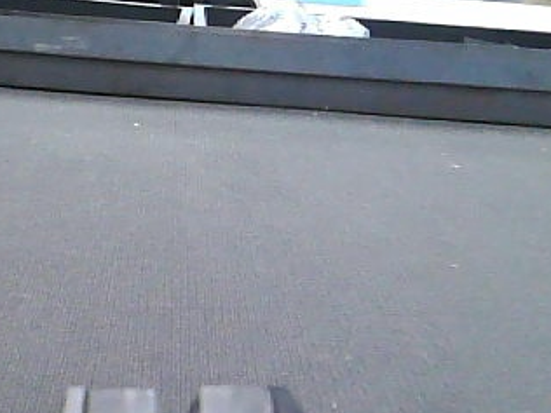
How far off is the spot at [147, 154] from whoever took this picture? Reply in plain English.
Close to 0.78 meters.
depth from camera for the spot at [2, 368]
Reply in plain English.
I'd say 0.42 meters.
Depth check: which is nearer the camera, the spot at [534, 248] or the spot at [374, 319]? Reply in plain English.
The nearer one is the spot at [374, 319].
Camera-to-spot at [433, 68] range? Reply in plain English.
Roughly 1.06 meters.
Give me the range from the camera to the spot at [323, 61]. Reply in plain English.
It's about 1.02 meters away.
